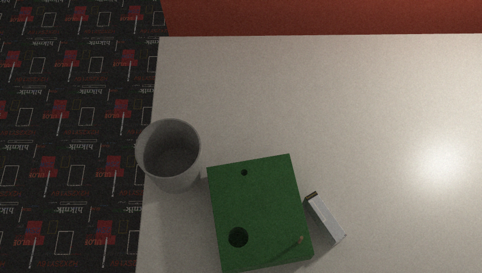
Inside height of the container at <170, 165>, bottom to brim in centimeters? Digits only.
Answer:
9.7
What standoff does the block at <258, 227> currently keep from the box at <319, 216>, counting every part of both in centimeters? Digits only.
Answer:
0.9
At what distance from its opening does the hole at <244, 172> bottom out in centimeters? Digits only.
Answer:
1.2
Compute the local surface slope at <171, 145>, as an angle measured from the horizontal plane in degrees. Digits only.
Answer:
85
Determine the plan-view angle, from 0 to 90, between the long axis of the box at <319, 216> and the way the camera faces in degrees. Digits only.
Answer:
29
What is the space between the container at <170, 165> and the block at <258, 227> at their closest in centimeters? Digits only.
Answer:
0.9
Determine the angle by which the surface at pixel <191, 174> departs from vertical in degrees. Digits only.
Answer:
5
